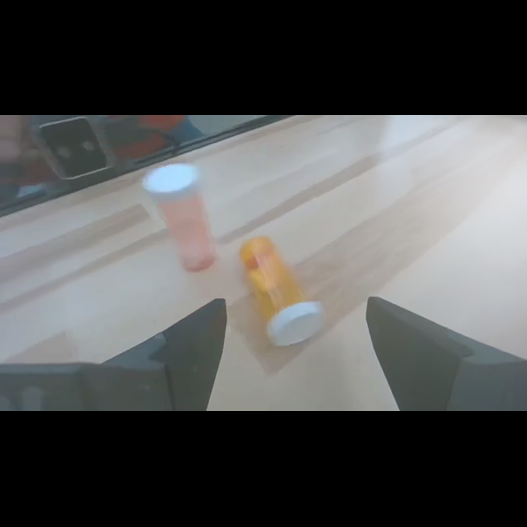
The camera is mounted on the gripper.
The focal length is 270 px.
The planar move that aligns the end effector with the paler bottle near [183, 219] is five centimetres left and three centimetres up.
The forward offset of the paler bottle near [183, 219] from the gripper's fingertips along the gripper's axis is four centimetres.
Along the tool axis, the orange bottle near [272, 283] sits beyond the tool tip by three centimetres.
